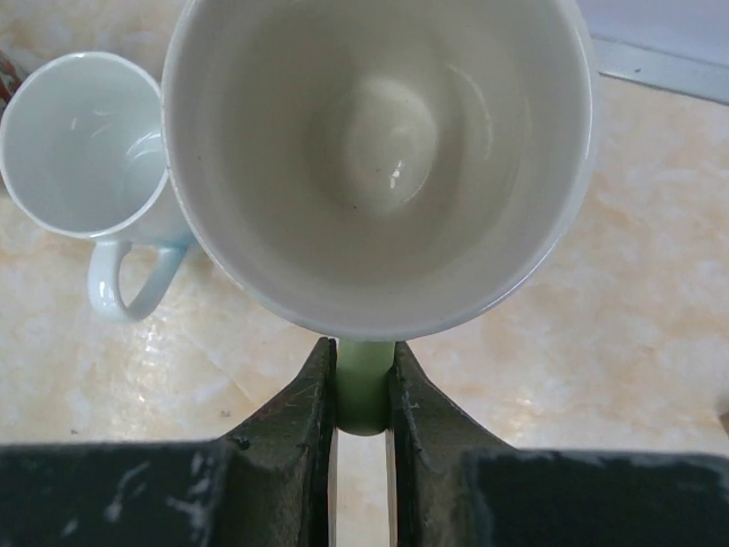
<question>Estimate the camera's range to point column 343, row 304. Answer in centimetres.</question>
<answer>~9.4cm</answer>
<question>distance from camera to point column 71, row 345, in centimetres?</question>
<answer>~32.1cm</answer>
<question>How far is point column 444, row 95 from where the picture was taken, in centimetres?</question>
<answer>~11.2cm</answer>
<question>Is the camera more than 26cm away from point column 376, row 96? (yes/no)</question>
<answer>no</answer>
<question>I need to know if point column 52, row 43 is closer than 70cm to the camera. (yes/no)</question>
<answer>yes</answer>
